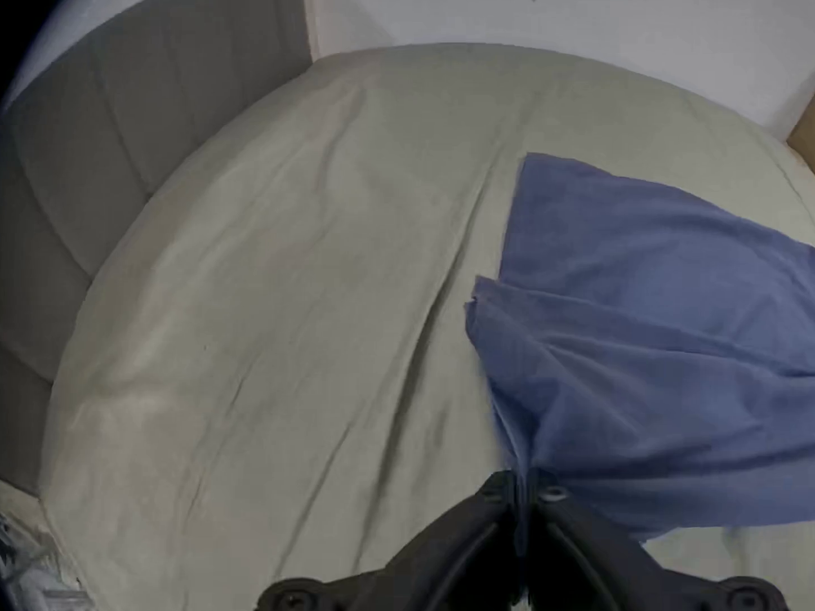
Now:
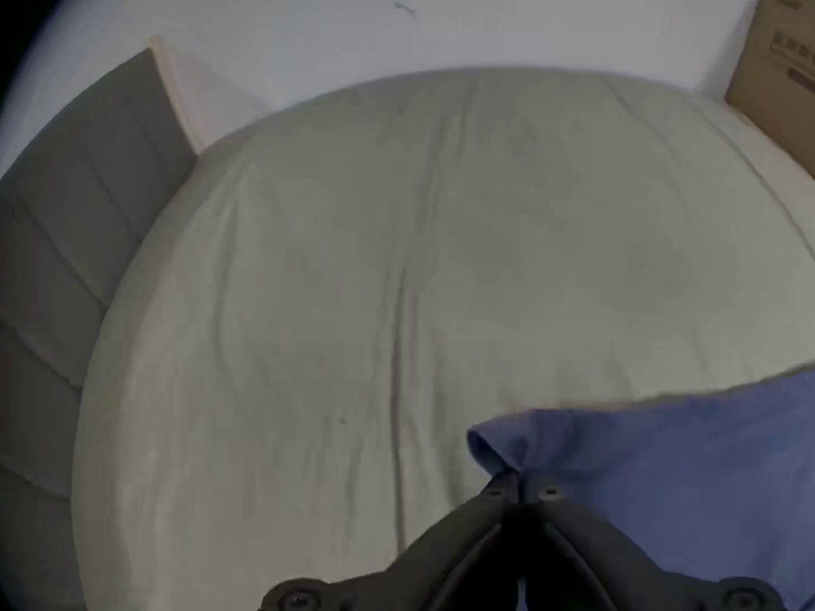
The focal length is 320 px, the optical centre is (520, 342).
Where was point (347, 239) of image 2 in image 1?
[461, 122]
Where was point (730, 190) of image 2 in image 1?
[767, 189]
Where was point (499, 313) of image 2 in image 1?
[572, 183]
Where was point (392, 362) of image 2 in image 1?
[486, 186]
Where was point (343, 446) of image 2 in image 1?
[430, 221]
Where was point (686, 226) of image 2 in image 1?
[724, 191]
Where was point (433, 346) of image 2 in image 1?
[520, 185]
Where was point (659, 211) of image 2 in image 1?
[704, 175]
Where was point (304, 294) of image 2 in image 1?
[421, 142]
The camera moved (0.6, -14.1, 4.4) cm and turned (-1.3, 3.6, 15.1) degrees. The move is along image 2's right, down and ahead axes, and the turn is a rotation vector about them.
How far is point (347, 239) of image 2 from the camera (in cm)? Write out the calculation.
Same point in image 1: (461, 122)
Lens distortion: too large to triangulate
Estimated depth ≈ 25.9 cm
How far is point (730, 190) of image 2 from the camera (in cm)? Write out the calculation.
Same point in image 1: (767, 189)
Lens distortion: too large to triangulate
Estimated depth ≈ 35.4 cm
